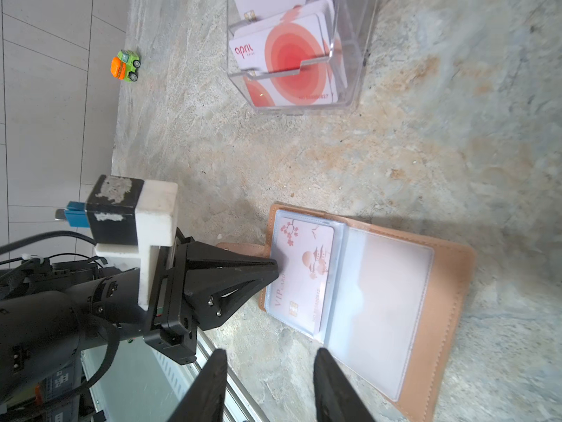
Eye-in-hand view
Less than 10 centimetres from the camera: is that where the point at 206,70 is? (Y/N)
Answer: N
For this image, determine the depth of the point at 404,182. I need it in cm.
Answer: 16.9 centimetres
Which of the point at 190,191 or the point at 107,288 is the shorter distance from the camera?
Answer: The point at 107,288
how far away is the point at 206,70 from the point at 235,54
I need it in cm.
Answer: 13.2 centimetres
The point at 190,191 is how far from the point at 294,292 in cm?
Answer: 21.1 centimetres
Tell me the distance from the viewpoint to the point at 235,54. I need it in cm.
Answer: 20.6 centimetres
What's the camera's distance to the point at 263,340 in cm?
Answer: 24.5 centimetres
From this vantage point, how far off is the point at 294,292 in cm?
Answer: 21.1 centimetres
